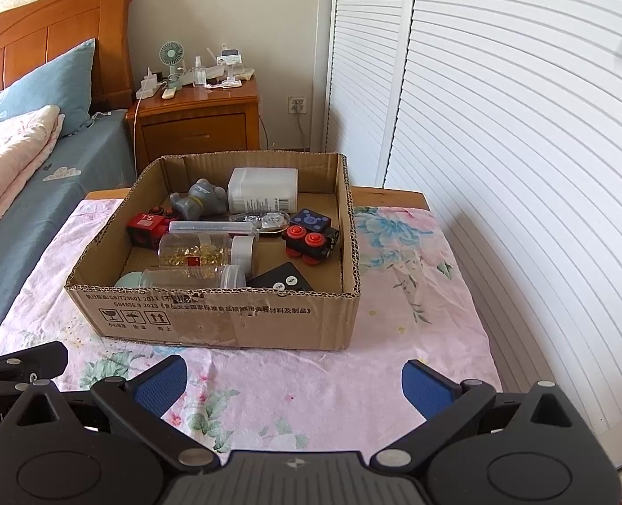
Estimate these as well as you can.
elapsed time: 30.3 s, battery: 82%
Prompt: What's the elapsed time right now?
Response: The elapsed time is 30.3 s.

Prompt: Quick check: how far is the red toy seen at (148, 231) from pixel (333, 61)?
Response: 1.273 m.

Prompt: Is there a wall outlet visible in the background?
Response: Yes, there's an outlet on the wall to the right of the nightstand.

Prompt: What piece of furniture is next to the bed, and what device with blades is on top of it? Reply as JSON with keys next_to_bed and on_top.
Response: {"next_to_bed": "wooden nightstand", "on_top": "small green fan"}

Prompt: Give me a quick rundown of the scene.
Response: An open cardboard box holding assorted containers and small toy-like items sits on a pink floral cloth in a bedroom. A bed and a wooden nightstand are behind it to the left, with white louvered doors on the right. Two black gripper parts with blue pads show at the bottom.

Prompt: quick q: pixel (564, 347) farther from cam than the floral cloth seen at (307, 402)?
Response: Yes.

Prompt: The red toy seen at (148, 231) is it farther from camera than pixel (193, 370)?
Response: Yes.

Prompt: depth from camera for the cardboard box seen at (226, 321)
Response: 0.259 m.

